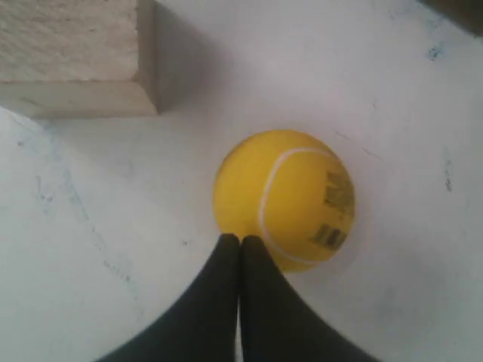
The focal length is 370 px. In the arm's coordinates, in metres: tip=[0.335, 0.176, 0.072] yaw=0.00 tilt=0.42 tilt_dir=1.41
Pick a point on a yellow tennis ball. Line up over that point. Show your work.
Yellow tennis ball: at (284, 190)
Where the gripper would land: (227, 237)
Gap right in the picture ≈ 0.016 m
Gap up in the picture ≈ 0.024 m
Picture right, in the arm's axes = (cos(yaw), sin(yaw)) = (cos(0.00), sin(0.00)) = (1.000, 0.000)
Picture up, in the arm's axes = (-sin(yaw), cos(yaw)) = (0.000, 1.000)
Move = gap right * picture right + gap up * picture up = 0.016 * (1.000, 0.000) + 0.024 * (0.000, 1.000) = (0.016, 0.024) m
Target = tip + move = (0.335, 0.176) + (0.016, 0.024) = (0.351, 0.200) m
Distance to move = sqrt(0.016^2 + 0.024^2) = 0.029 m
Lined up already (within 0.02 m)? 0.029 >= 0.02, so no
